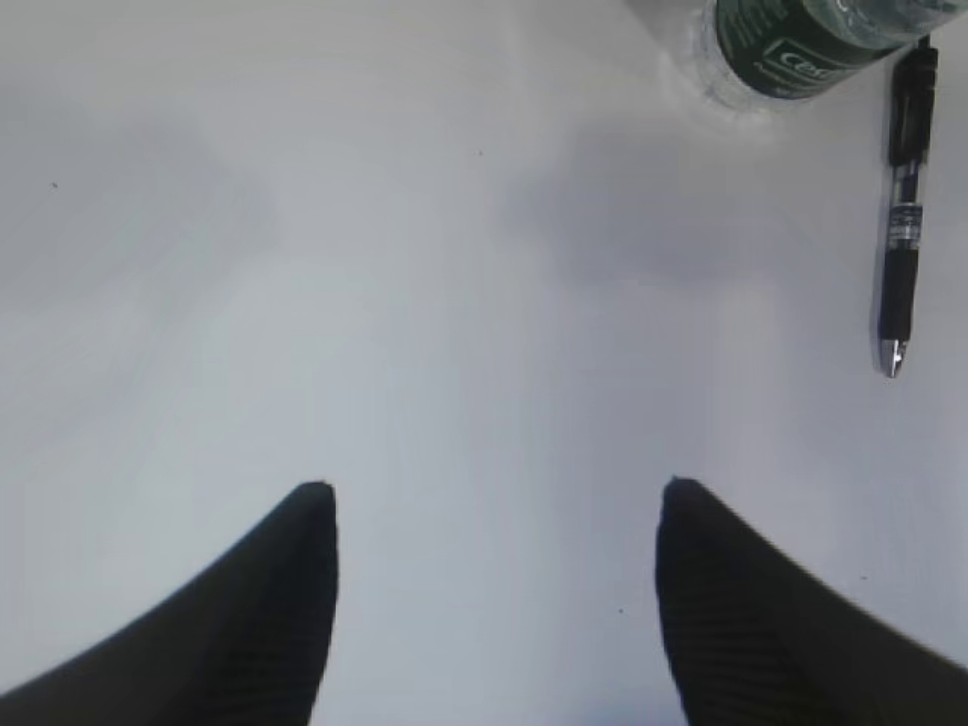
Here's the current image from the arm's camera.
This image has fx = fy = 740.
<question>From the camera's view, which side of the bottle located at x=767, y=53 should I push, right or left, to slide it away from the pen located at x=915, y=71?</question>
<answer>Right</answer>
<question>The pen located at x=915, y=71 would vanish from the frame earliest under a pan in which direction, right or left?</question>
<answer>Left</answer>
